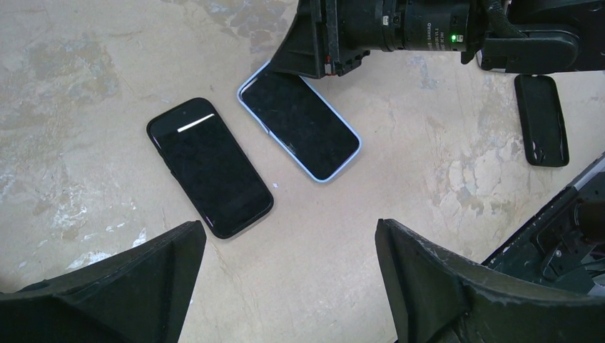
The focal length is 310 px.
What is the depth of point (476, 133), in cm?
44.8
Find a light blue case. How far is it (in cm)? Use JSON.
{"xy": [245, 86], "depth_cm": 36.0}
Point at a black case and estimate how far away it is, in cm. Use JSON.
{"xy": [541, 113], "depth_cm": 48.2}
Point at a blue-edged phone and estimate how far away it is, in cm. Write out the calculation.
Position in the image: (299, 119)
Edge pixels: (254, 74), (345, 165)
Size in the image = sqrt((345 - 254)^2 + (165 - 74)^2) = 129 px
Physical size ≈ 15.5 cm
Depth = focal length * physical size / size in the image = 310 * 15.5 / 129 = 37.2 cm
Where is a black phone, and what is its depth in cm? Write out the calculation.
Position in the image: (215, 174)
Edge pixels: (172, 109), (248, 225)
Size in the image = sqrt((248 - 172)^2 + (225 - 109)^2) = 139 px
Physical size ≈ 15.0 cm
Depth = focal length * physical size / size in the image = 310 * 15.0 / 139 = 33.5 cm
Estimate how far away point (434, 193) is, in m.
0.410
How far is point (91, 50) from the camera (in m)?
0.333
